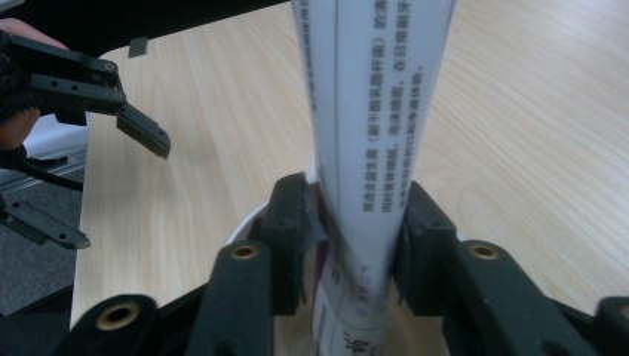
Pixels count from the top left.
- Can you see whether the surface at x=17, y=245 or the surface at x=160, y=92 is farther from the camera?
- The surface at x=17, y=245
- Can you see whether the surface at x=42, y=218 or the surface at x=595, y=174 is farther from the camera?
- The surface at x=595, y=174
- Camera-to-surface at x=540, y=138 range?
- Approx. 24.4 centimetres
